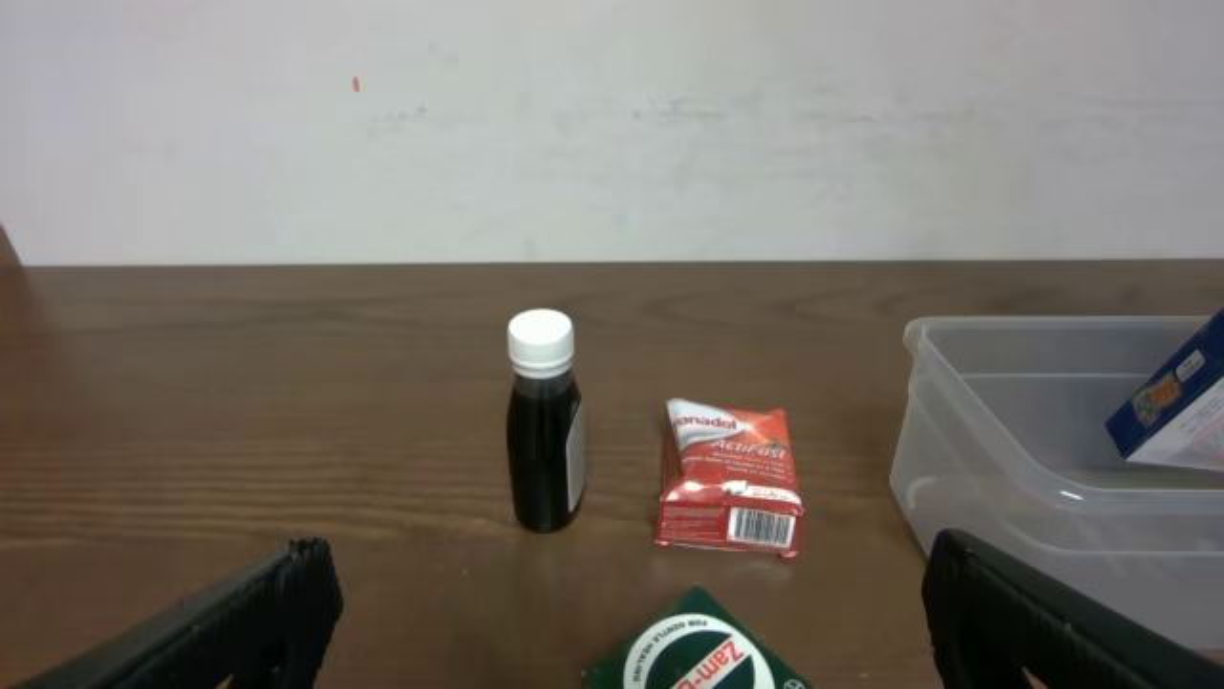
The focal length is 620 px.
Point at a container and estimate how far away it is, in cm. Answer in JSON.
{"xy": [1014, 471], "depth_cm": 22.4}
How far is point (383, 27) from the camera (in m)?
0.50
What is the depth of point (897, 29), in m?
0.51
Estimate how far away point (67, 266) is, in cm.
61.3
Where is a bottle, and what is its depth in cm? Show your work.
Location: (546, 443)
Edges: (507, 420), (582, 420)
Size in pixels = 582 − 507 = 75 px
True size ≈ 3.6 cm
Depth = focal length × true size / size in pixels = 620 × 3.6 / 75 = 29.8 cm
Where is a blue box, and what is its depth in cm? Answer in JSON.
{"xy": [1167, 427], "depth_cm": 31.4}
